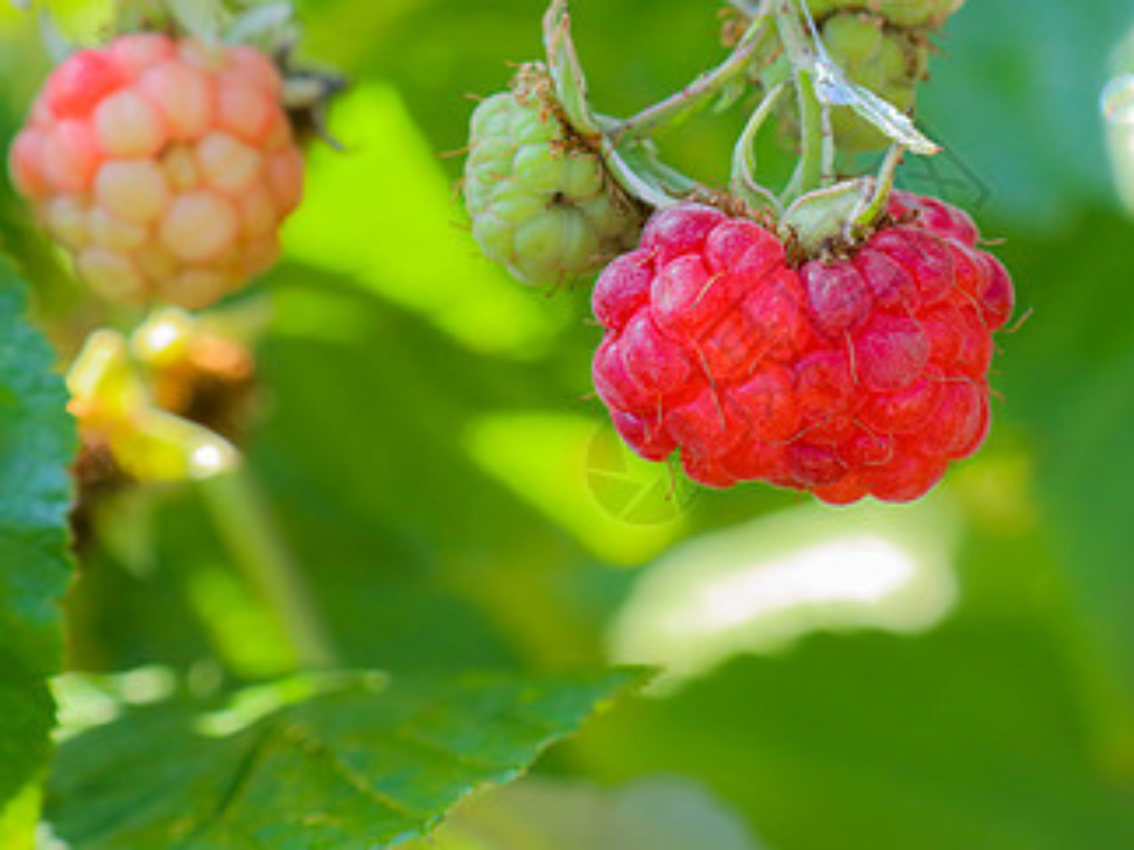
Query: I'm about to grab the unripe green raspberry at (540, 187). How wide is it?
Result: 0.4 in
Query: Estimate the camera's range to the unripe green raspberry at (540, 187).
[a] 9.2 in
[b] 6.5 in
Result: [b]
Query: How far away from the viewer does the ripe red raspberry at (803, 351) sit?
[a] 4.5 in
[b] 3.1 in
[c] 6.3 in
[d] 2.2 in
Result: [c]
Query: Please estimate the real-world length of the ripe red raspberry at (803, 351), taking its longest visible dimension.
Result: 0.8 in
